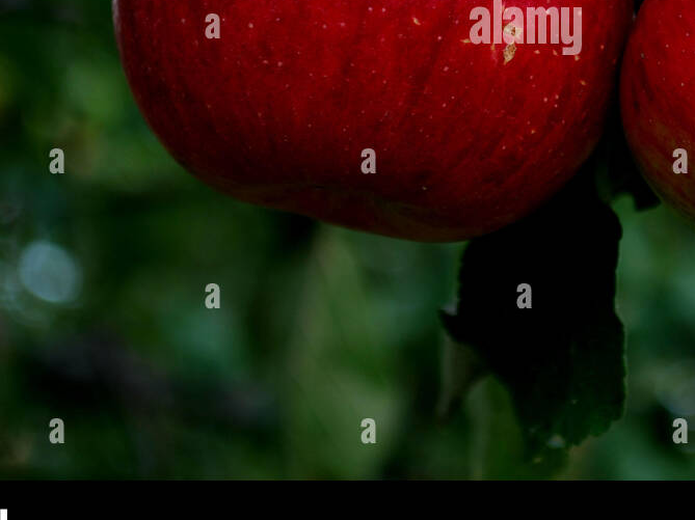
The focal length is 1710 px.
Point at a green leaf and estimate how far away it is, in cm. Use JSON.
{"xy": [556, 319], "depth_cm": 38.3}
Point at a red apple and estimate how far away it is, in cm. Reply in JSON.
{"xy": [365, 7], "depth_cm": 31.6}
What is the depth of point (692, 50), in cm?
31.9
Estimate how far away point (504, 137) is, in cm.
33.0
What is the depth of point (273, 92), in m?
0.321
